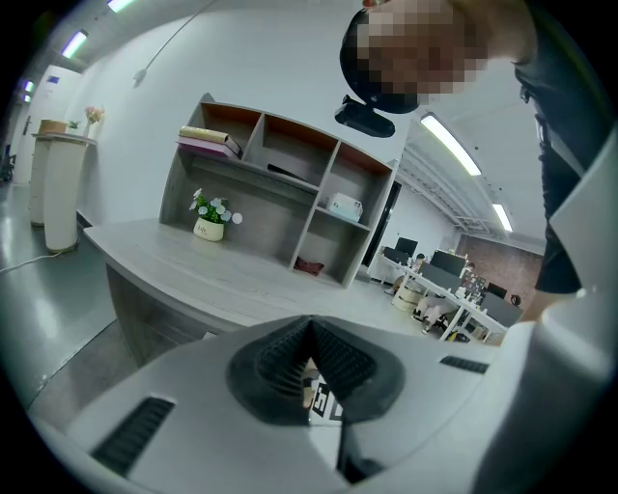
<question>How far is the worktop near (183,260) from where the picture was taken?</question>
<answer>31.8 centimetres.</answer>
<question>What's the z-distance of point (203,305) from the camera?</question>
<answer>22.8 centimetres.</answer>
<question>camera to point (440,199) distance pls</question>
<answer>306.6 centimetres.</answer>
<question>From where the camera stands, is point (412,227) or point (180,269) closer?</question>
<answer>Point (180,269).</answer>
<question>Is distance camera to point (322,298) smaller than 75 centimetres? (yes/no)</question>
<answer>Yes.</answer>
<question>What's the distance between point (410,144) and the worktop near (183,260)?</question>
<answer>314.0 centimetres.</answer>
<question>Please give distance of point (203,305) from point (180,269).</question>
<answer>13.7 centimetres.</answer>
